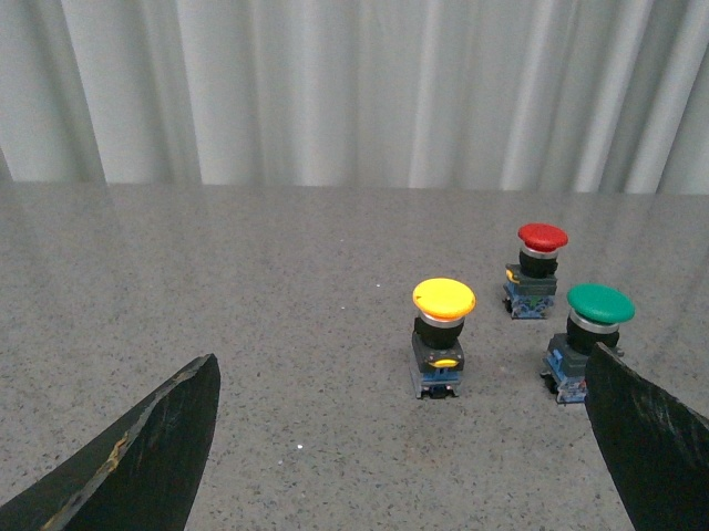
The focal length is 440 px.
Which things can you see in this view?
I can see a yellow, a red and a green push button, a speckled grey surface, a pale curtain and two dark gripper fingers.
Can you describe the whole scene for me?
Three push-button switches with coloured round caps stand on a speckled grey surface, all toward the right side. A pale curtain hangs behind the surface. Two dark gripper fingers reach in from the lower left and lower right corners.
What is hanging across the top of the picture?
It is a pale, whitish-grey curtain with vertical folds.
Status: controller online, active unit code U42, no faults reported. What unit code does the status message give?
The active unit code is U42.
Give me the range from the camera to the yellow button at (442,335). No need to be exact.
Maybe 275 millimeters.
